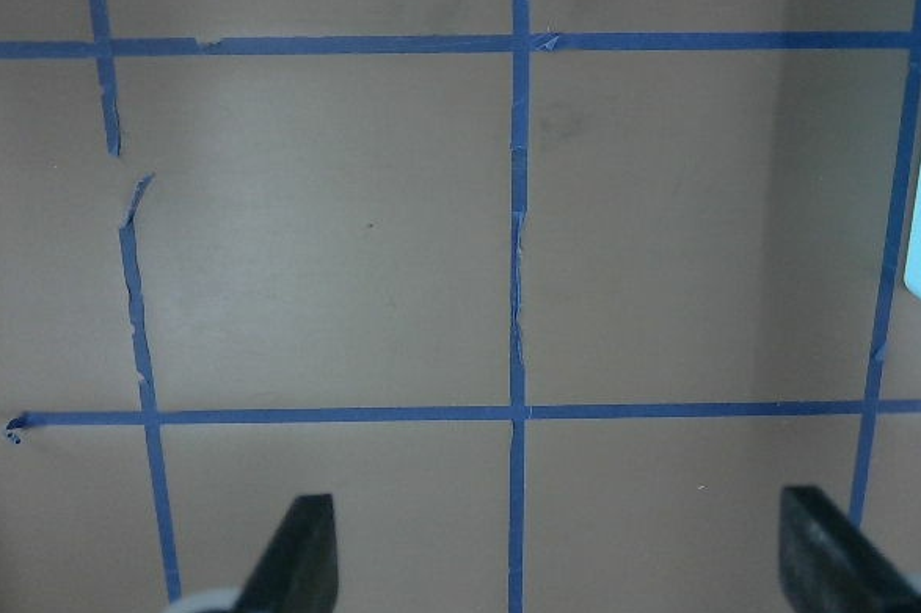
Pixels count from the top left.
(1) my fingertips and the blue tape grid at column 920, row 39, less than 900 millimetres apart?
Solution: Yes.
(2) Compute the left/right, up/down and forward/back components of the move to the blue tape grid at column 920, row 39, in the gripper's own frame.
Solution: 238 millimetres to the right, 148 millimetres up, 292 millimetres forward.
